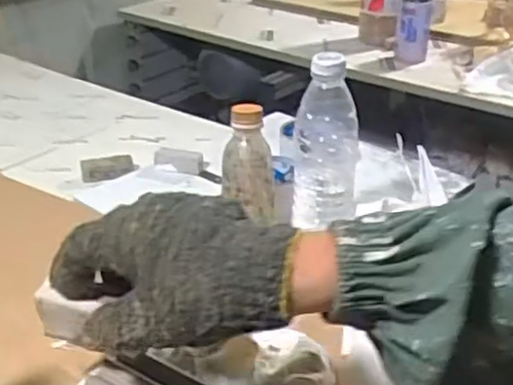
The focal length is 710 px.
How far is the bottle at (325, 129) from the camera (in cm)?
70.8
